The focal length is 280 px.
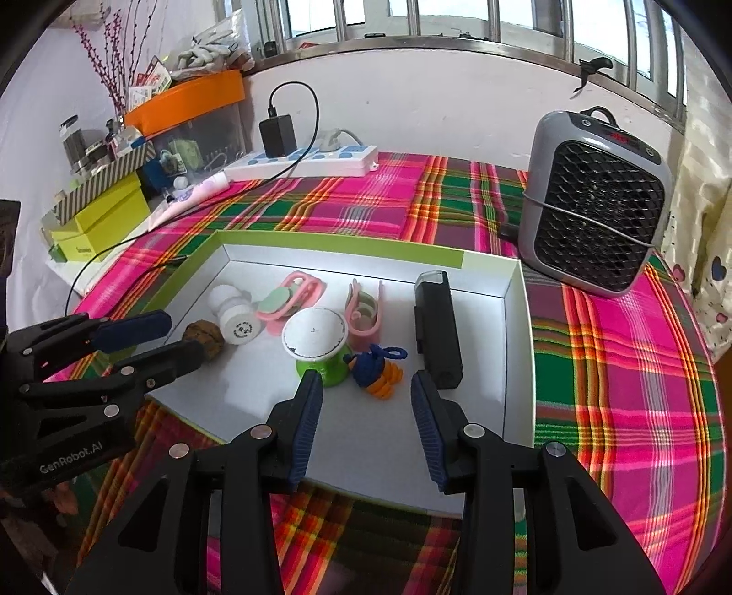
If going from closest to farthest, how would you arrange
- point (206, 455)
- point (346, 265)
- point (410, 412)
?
1. point (206, 455)
2. point (410, 412)
3. point (346, 265)

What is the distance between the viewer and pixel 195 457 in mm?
63

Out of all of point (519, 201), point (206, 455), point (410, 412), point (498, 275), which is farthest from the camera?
point (519, 201)

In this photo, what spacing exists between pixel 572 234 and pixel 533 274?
5.0 centimetres

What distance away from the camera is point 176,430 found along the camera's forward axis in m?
0.13

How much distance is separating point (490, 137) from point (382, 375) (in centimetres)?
47.4

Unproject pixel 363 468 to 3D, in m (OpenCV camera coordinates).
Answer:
(0.000, 0.076, 0.118)

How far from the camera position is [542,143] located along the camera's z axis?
135mm

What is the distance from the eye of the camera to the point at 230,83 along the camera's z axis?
1.230 ft

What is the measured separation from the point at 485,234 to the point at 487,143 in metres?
0.30

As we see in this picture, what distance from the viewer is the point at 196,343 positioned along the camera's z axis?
127 mm

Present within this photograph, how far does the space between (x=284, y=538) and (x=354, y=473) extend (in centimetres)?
4.9

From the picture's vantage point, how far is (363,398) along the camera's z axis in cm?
14.3

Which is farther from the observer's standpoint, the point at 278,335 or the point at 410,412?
the point at 278,335

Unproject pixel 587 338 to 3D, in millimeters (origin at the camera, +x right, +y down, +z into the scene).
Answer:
(155, 22, 149)

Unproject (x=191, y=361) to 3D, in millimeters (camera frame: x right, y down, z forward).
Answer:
(-91, 29, 126)

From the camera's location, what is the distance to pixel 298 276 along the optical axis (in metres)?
0.18

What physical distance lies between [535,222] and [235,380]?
0.745 ft

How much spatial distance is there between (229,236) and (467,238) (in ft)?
0.68

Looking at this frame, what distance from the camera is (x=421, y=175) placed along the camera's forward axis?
339 millimetres

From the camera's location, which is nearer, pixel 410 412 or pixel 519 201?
pixel 410 412

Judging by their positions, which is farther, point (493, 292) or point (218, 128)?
point (218, 128)

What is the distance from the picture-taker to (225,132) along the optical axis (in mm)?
455
